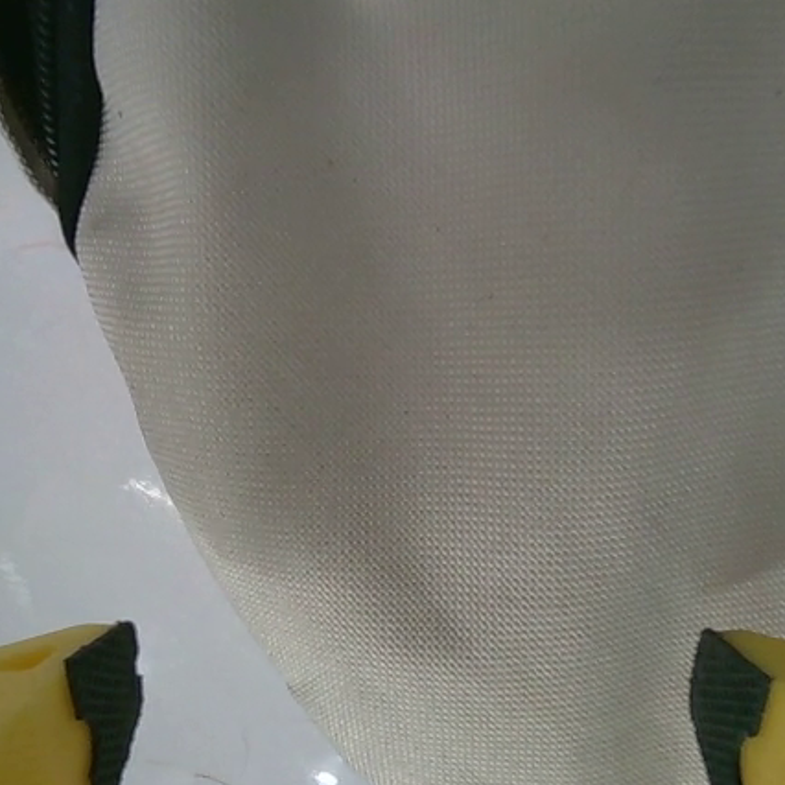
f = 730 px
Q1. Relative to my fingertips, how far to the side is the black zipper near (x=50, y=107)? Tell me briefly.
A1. 0.05 m to the left, roughly.

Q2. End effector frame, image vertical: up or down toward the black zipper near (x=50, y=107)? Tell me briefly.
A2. Up from the camera's view.

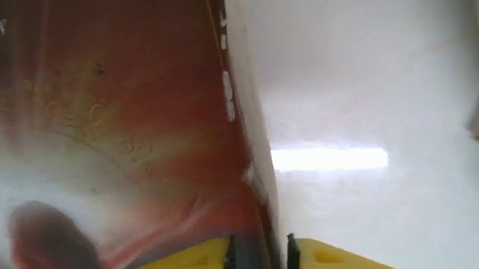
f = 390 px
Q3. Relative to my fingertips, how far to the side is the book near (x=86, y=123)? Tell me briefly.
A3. 0.05 m to the left, roughly.

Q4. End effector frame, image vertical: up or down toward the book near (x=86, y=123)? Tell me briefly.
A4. Up from the camera's view.

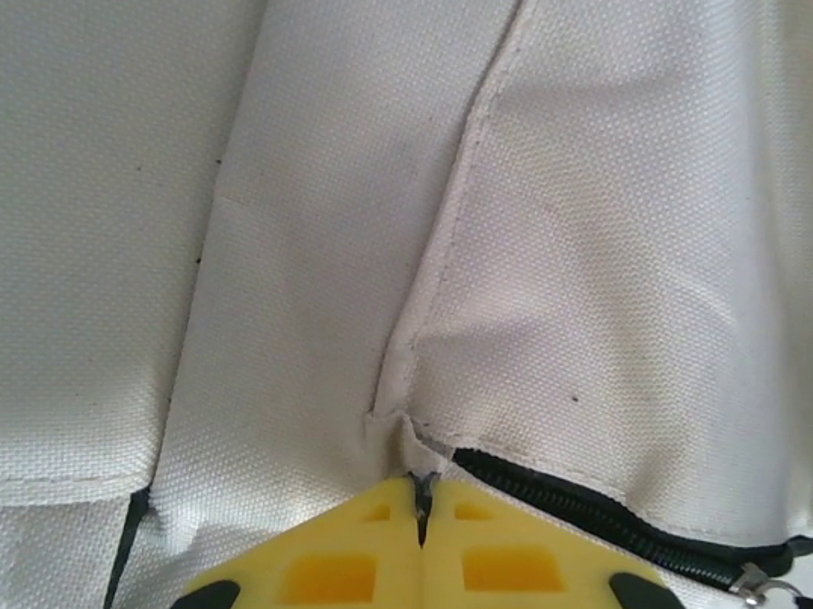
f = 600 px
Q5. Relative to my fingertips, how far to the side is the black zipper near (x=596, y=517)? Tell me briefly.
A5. 0.04 m to the right, roughly.

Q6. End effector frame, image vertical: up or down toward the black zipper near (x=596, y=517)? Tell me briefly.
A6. Down from the camera's view.

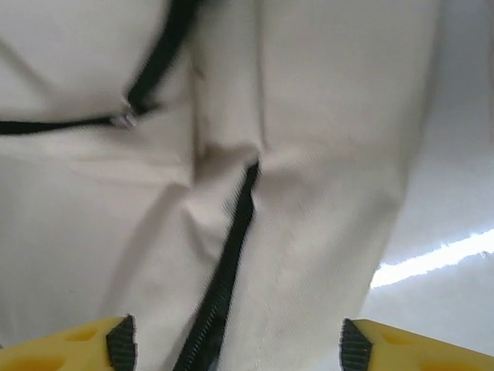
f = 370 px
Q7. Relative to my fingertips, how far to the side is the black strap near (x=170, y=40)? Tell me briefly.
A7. 0.02 m to the left, roughly.

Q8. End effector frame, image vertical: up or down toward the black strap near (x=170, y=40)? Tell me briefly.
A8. Up from the camera's view.

